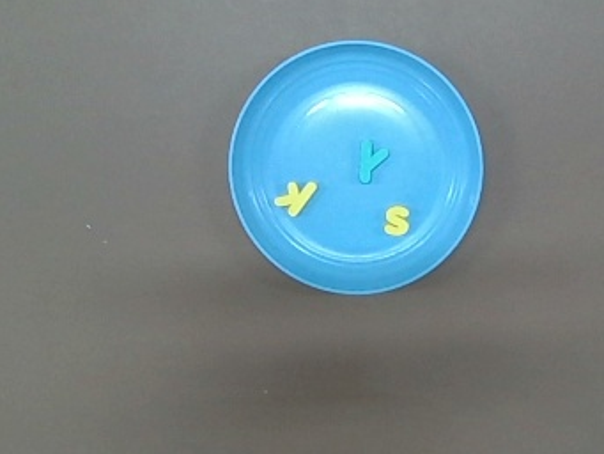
(1) distance camera the point at <66, 201>
[A] 31.2 centimeters [B] 58.6 centimeters [C] 110.0 centimeters [D] 16.6 centimeters
Solution: B
(2) distance camera the point at <431, 293>
[A] 5.7 centimeters [B] 57.1 centimeters [C] 26.5 centimeters [D] 12.3 centimeters
Solution: B
(3) distance camera the point at <248, 94>
[A] 55.8 centimeters [B] 103.8 centimeters
Solution: A
(4) distance camera the point at <77, 123>
[A] 110.0 centimeters [B] 57.4 centimeters [C] 403.6 centimeters [D] 210.7 centimeters
Solution: B
(5) distance camera the point at <264, 78>
[A] 21.9 centimeters [B] 33.9 centimeters [C] 52.7 centimeters
Solution: C
